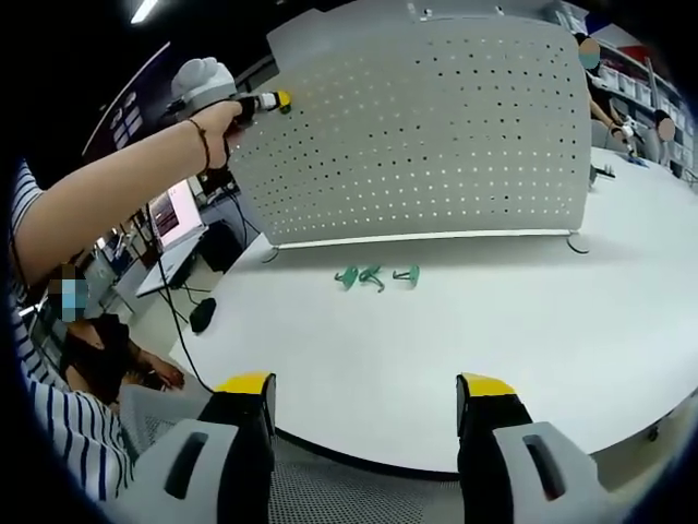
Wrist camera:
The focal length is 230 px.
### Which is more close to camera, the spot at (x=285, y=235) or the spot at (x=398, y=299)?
spot at (x=398, y=299)

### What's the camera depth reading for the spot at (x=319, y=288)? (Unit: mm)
408

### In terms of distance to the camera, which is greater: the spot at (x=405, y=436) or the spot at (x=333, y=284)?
spot at (x=333, y=284)

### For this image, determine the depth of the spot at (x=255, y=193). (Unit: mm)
475

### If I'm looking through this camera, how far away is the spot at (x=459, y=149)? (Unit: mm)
293

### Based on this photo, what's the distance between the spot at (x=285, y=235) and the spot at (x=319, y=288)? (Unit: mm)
210

